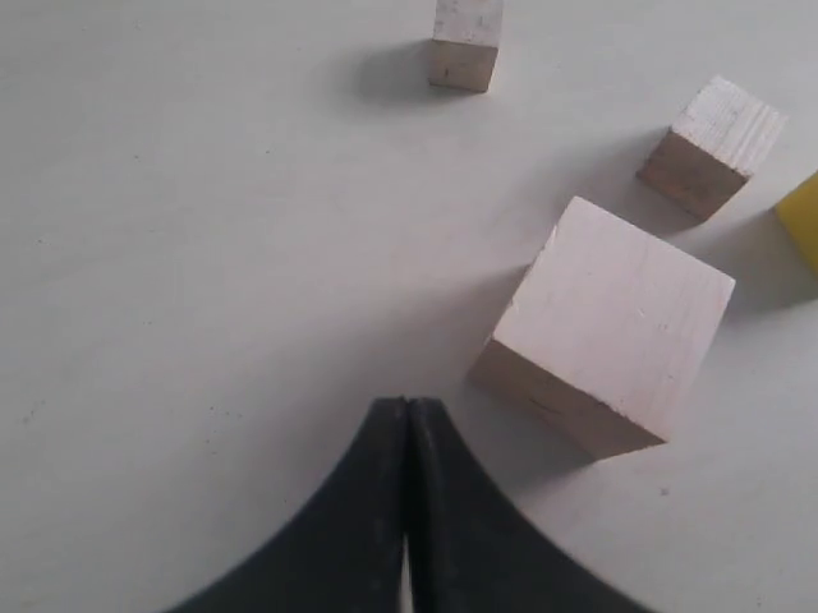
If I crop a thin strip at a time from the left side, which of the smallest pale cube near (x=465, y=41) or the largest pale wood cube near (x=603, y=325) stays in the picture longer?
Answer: the largest pale wood cube
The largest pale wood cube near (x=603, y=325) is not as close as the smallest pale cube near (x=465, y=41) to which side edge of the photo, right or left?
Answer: left
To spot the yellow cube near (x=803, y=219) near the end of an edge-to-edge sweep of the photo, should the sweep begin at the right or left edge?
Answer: left
